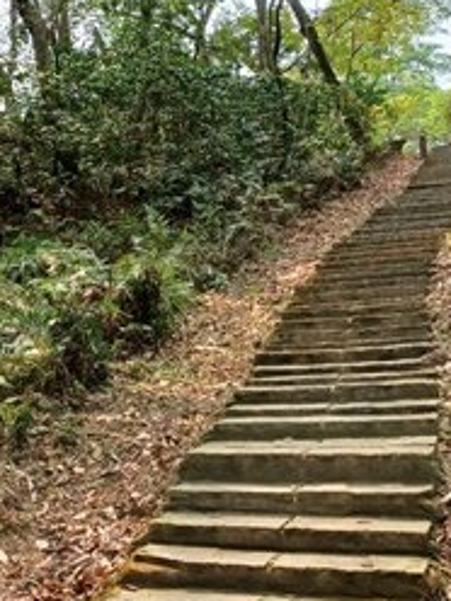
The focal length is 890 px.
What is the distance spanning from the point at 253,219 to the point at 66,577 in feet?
25.1

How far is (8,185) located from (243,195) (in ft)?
10.7

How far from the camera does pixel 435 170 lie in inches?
618

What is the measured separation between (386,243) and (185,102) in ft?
12.4

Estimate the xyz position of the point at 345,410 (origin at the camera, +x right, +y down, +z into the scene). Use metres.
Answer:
(0.75, 0.68, 5.88)

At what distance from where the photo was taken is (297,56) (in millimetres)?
25919

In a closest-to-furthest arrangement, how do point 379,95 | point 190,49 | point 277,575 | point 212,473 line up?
point 277,575 < point 212,473 < point 190,49 < point 379,95

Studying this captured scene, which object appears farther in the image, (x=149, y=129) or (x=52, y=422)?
(x=149, y=129)

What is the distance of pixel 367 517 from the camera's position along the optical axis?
15.6 feet

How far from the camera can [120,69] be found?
38.7 ft

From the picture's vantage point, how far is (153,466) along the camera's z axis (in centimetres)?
568

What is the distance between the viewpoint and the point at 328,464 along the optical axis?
5.15 m

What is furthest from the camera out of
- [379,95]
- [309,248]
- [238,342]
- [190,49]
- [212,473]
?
[379,95]

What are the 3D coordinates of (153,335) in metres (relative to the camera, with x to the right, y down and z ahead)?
(-0.63, 0.29, 7.81)

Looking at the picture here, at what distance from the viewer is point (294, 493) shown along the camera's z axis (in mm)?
4959

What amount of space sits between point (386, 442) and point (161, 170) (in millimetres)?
7003

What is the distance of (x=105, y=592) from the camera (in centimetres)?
436

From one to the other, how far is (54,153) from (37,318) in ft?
15.1

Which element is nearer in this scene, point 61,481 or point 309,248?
point 61,481

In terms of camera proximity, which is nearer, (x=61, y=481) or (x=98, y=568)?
(x=98, y=568)

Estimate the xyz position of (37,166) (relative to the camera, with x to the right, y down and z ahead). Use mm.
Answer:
(-2367, -1696, 10876)

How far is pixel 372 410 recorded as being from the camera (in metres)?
5.83

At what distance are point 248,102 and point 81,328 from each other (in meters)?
8.27
